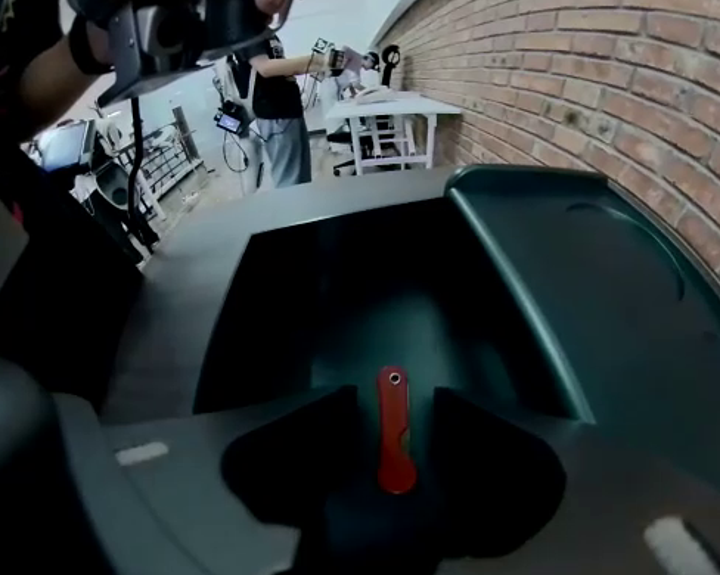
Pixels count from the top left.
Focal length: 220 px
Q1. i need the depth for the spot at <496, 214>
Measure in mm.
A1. 91 mm

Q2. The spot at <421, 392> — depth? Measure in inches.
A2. 4.7 in

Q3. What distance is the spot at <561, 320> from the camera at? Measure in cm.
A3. 5.3 cm

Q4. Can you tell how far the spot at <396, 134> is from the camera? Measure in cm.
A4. 130.3 cm

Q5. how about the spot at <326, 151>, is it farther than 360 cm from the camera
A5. No

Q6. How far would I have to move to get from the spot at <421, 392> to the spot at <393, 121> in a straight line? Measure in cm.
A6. 161.0 cm

